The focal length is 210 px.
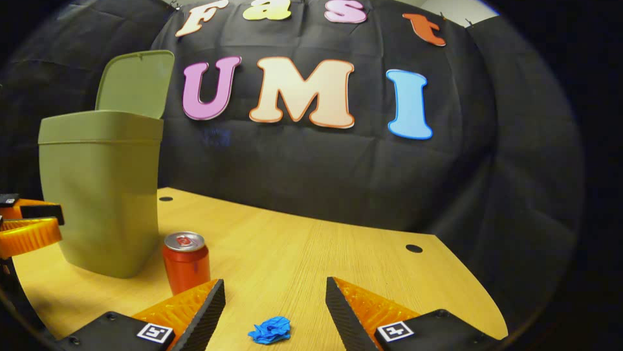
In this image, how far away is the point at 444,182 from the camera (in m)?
0.600

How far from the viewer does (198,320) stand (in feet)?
0.215

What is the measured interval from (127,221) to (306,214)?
1.808 feet

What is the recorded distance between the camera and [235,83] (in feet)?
2.235

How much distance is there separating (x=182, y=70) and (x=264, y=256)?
38.87 inches

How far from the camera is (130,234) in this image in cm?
19.8

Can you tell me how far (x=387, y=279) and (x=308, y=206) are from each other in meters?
0.401

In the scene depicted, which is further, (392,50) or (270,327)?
(392,50)

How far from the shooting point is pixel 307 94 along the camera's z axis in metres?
0.649

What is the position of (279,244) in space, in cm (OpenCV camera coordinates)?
(-6.9, 17.6, 43.4)

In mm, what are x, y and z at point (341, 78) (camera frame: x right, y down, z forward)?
(117, -376, 630)

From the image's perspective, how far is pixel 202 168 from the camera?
2.391ft

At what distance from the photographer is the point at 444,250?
1.529 ft

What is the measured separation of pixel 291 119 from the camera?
0.663 metres

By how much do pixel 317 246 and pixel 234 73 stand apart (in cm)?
75.5

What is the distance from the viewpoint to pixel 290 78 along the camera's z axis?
25.68 inches

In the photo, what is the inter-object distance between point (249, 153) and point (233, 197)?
19.6cm

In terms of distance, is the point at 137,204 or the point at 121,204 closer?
the point at 121,204

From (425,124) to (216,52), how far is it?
35.41 inches

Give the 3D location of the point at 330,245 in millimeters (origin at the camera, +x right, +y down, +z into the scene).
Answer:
(51, 187, 467)

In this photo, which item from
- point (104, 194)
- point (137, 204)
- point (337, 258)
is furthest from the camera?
point (337, 258)

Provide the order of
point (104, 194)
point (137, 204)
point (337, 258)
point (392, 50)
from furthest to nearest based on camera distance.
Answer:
point (392, 50) → point (337, 258) → point (137, 204) → point (104, 194)

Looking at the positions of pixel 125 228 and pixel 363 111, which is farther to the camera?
pixel 363 111
